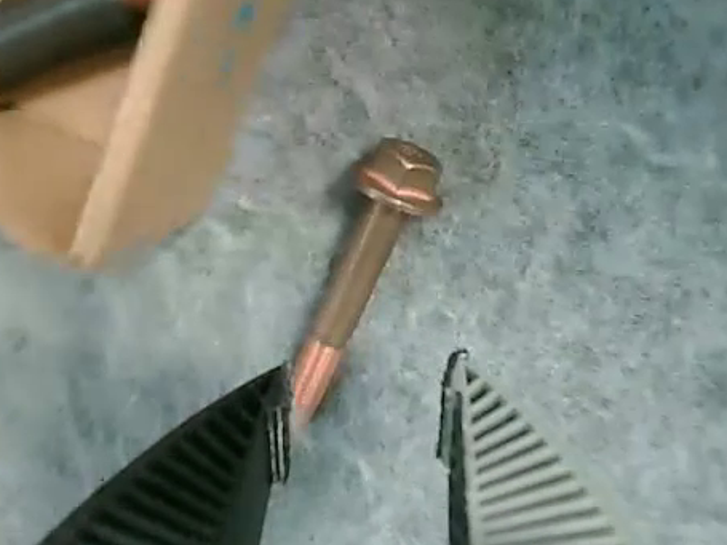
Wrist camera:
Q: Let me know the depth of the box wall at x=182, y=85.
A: Roughly 12.0 centimeters
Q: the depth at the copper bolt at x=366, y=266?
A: Roughly 16.2 centimeters
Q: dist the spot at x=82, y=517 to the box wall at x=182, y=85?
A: Roughly 6.9 centimeters
